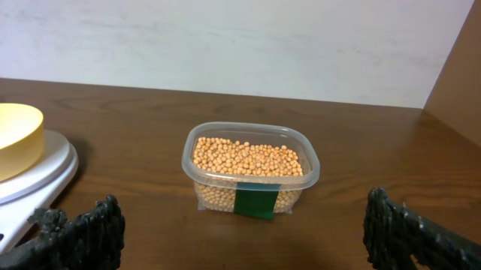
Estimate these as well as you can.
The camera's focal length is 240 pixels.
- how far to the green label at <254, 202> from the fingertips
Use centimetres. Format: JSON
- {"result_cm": 19.1}
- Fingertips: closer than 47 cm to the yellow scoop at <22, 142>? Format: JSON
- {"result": true}
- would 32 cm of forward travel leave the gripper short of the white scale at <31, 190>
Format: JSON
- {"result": false}
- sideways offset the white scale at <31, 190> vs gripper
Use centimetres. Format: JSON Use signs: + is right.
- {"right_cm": -22.9}
